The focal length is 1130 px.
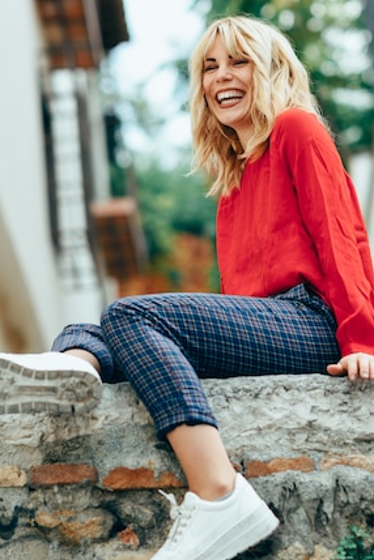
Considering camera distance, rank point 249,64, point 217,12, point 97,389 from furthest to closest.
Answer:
point 217,12, point 249,64, point 97,389

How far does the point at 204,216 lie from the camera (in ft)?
68.7

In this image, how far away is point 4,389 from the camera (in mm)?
2832

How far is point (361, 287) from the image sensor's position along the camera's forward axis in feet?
10.2

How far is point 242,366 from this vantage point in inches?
125

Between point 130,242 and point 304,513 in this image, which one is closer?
point 304,513

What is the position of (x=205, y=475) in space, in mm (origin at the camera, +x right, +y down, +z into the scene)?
(47, 490, 2819)

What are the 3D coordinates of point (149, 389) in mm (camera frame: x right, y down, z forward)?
(-96, 283, 2907)

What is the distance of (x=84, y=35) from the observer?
1169 cm

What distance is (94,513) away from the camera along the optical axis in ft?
9.97

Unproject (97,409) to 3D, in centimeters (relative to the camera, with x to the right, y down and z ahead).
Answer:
(-25, 36, 312)

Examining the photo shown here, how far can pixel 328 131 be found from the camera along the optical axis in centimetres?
341

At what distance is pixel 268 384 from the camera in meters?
3.16

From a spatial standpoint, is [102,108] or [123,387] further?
[102,108]

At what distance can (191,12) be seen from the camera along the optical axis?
11.6 meters

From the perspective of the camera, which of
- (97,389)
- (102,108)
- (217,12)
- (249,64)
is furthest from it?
(102,108)

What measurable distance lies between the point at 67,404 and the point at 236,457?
498 millimetres

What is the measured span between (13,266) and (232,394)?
602 cm

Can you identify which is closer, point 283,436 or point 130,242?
point 283,436

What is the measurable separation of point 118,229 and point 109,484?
9.36 m

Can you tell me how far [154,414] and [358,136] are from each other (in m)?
10.9

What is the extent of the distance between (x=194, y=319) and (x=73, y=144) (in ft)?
32.7

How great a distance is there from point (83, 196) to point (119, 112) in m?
10.1
